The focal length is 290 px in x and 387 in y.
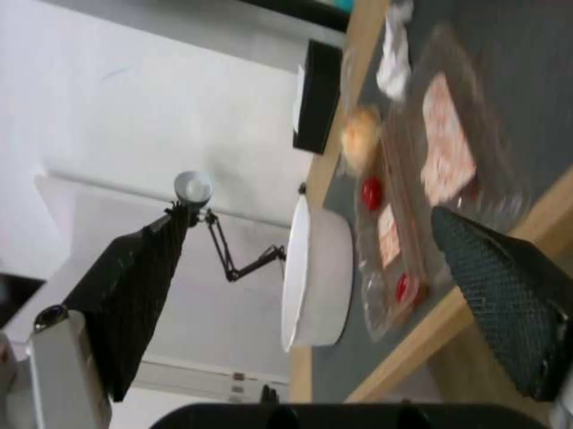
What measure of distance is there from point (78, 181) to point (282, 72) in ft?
3.02

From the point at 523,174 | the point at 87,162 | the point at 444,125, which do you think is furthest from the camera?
the point at 87,162

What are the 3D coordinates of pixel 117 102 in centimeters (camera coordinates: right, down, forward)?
(-57.5, -28.2, 97.8)

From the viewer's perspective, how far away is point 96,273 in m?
0.08

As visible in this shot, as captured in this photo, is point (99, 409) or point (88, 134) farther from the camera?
point (88, 134)

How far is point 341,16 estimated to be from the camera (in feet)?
3.05

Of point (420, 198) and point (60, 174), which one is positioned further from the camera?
point (60, 174)

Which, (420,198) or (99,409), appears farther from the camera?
(420,198)

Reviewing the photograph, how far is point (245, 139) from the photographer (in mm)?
1051

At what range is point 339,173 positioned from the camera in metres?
0.68

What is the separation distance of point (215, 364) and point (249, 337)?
0.547ft

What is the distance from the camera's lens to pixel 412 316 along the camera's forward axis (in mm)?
331

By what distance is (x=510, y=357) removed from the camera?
8.2 cm

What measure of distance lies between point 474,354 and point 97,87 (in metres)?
1.50

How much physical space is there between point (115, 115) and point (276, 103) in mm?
564

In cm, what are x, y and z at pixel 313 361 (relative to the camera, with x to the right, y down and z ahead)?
(6.2, 26.8, 69.5)

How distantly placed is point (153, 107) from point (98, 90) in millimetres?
174

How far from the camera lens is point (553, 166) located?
0.19 meters

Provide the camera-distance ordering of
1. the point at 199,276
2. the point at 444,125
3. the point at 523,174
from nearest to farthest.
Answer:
the point at 523,174, the point at 444,125, the point at 199,276

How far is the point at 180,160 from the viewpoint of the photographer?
1115 millimetres

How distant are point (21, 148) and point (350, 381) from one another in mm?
1341

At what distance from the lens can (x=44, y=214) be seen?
1322mm

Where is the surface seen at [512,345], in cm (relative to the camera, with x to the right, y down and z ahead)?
(6.3, 2.8, 8.1)
